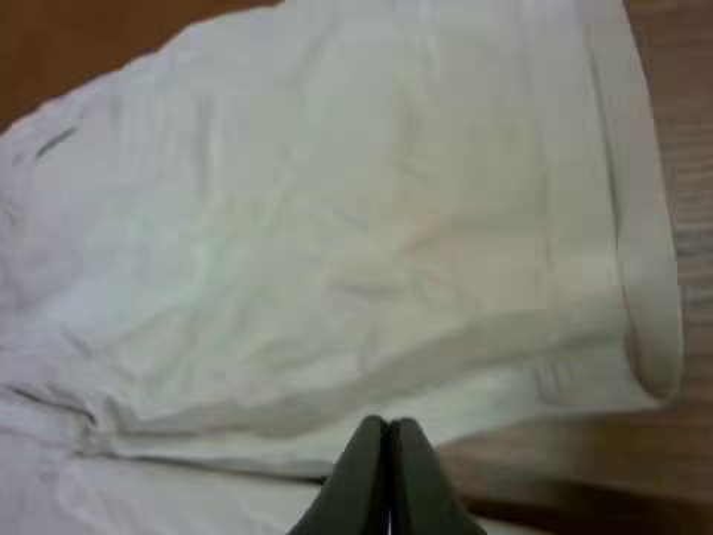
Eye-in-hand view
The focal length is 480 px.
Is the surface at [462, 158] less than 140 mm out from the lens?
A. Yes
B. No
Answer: B
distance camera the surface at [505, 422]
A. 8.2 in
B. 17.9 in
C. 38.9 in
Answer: A
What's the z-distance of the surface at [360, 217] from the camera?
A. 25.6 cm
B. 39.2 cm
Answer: A
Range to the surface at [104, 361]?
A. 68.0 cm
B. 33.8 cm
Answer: B
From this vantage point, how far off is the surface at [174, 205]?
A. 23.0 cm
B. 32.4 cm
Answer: B
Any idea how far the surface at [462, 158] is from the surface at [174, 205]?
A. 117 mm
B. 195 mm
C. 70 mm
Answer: B
